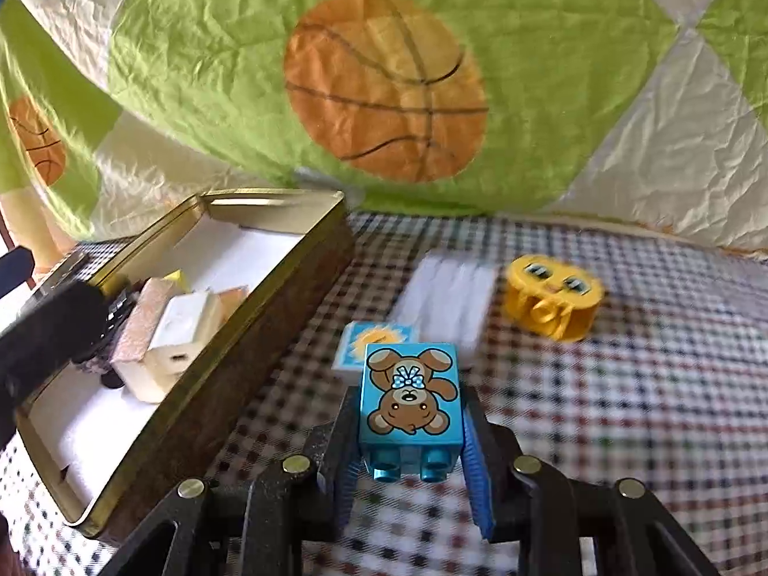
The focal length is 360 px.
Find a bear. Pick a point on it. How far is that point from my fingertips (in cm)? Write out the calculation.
Where the fingertips would meet: at (411, 402), depth ≈ 12.9 cm
Bear: at (408, 406), depth ≈ 10.4 cm
Ahead = object depth − fingertip depth = 10.4 − 12.9 = -2.5 cm
Right of the fingertips ≈ -0.1 cm
Down from the fingertips ≈ -0.6 cm
Total distance = √(ahead² + right² + down²) = √((-2.5)² + (-0.1)² + (-0.6)²) = 2.6 cm
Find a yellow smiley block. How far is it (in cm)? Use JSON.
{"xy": [553, 299], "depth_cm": 19.5}
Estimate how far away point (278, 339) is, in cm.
20.4
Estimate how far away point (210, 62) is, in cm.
20.8
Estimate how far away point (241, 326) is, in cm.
17.0
